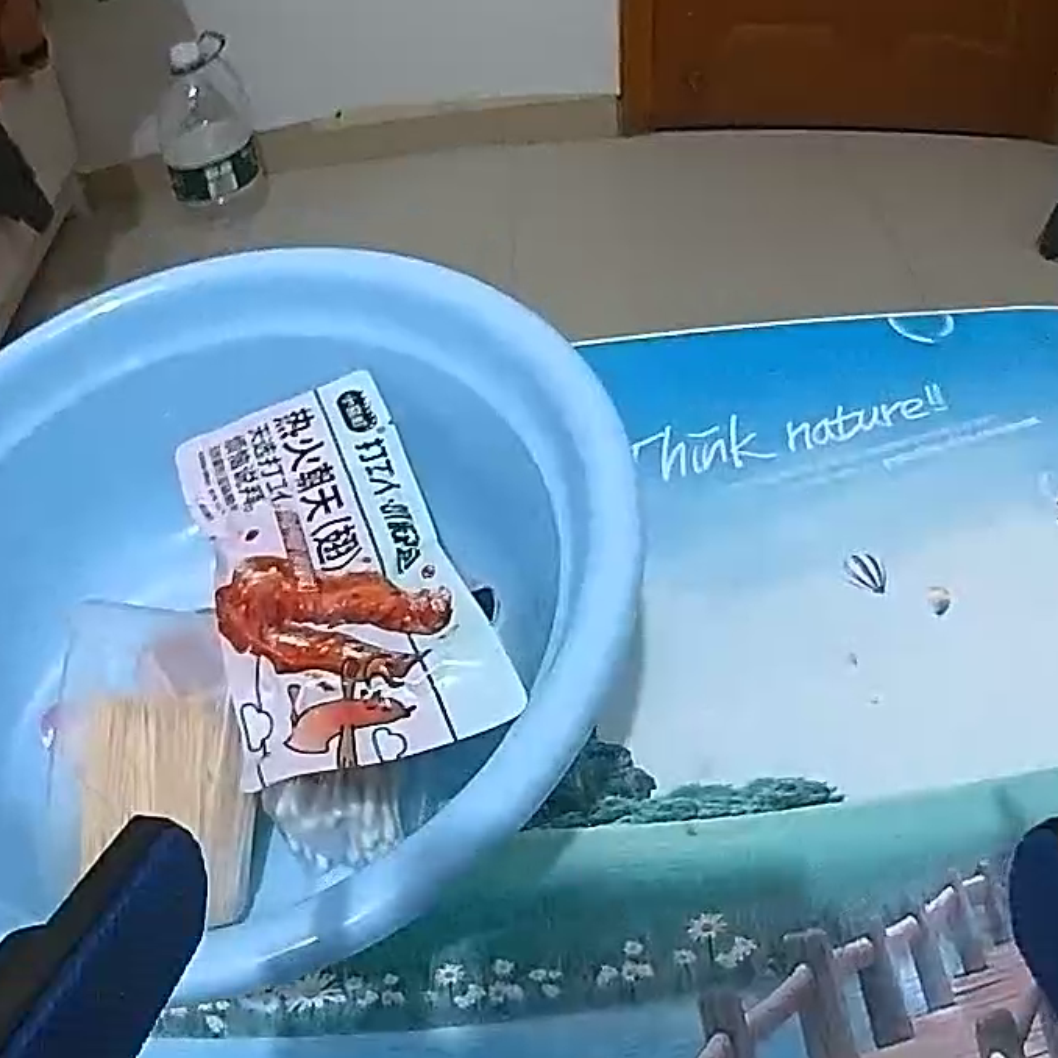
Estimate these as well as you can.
Prompt: How wide is the printed packet at [359, 646] where the fingers would close on it in cm?
Response: The span of the printed packet at [359, 646] from edge to edge is 7 centimetres.

Prompt: Any idea how far the light blue basin at [30, 498] is from the printed packet at [359, 646] in cm?
Response: Measured point to point, the light blue basin at [30, 498] and the printed packet at [359, 646] are 17 centimetres apart.

Prompt: Work out whether the printed packet at [359, 646] or the light blue basin at [30, 498] is the more distant one.
Response: Checking the printed packet at [359, 646] against the light blue basin at [30, 498], the farther from the camera turns out to be the light blue basin.

